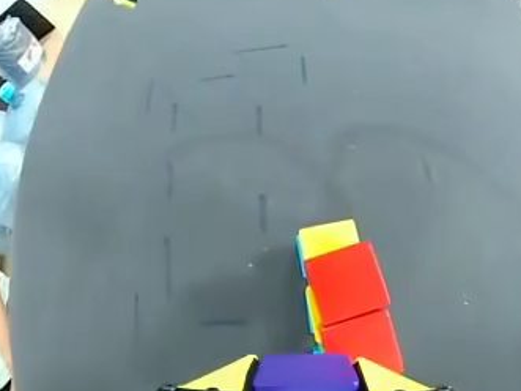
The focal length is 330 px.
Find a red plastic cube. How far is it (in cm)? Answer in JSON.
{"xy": [343, 276], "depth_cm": 14.3}
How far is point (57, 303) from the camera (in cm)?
25.4
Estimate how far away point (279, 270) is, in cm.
26.1
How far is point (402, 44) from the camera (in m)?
0.310
